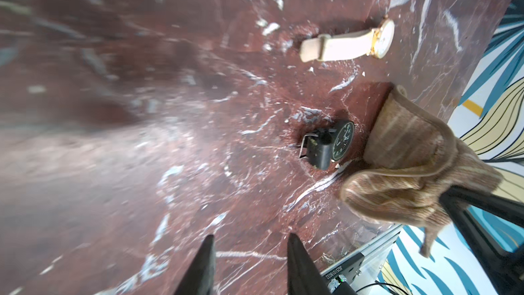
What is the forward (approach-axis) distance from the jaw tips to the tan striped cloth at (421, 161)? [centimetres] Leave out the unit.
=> 12.4
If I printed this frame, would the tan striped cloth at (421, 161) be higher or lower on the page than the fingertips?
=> higher
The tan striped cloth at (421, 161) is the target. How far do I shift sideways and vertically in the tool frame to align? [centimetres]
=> 17.4 right, then 5.5 down
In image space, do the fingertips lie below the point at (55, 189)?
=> yes
